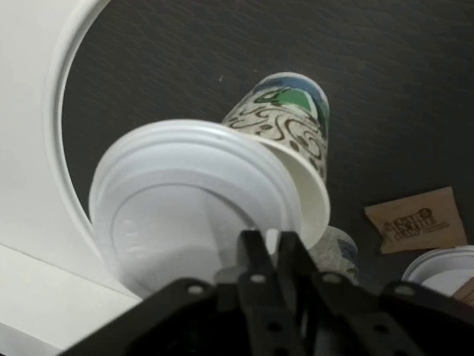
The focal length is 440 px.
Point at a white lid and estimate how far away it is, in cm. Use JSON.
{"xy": [191, 185], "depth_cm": 16.3}
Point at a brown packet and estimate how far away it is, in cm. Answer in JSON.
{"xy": [417, 223], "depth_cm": 32.5}
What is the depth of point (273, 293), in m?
0.121
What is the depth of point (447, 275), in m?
0.327
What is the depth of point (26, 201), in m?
0.523
